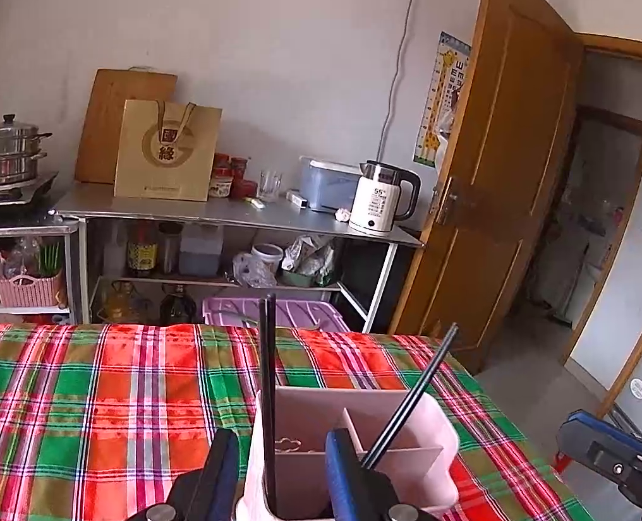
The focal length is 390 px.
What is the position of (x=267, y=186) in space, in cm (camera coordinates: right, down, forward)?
(-19.6, -28.3, 144.6)

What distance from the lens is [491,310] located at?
5.967ft

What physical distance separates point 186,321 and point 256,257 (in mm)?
384

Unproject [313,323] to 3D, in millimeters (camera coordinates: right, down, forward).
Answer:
(-27, 234, 1427)

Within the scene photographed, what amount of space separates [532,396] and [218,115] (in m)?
2.190

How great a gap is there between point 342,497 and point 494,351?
2.659 metres

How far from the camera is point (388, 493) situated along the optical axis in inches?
3.14

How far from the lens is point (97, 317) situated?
1231mm

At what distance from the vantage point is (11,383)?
13.15 inches

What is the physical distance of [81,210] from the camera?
0.922 metres

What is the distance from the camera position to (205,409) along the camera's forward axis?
0.400 metres

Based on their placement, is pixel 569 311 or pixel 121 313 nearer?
pixel 121 313

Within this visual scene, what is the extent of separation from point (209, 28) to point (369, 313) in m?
1.253

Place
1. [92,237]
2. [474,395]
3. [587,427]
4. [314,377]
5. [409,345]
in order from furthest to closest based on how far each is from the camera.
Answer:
1. [92,237]
2. [409,345]
3. [474,395]
4. [314,377]
5. [587,427]

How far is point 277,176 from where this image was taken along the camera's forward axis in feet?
4.787

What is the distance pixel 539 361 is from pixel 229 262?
231.7 cm

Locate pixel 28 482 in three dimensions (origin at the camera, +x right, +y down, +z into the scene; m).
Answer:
(-0.266, 0.188, 0.233)

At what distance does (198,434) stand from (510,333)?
2968 mm

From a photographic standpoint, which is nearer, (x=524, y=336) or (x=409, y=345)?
(x=409, y=345)

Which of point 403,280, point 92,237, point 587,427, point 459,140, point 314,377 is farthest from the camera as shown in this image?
point 403,280

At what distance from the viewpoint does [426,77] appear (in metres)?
1.625

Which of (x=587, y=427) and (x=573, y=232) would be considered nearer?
(x=587, y=427)

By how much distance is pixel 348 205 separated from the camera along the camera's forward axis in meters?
1.462
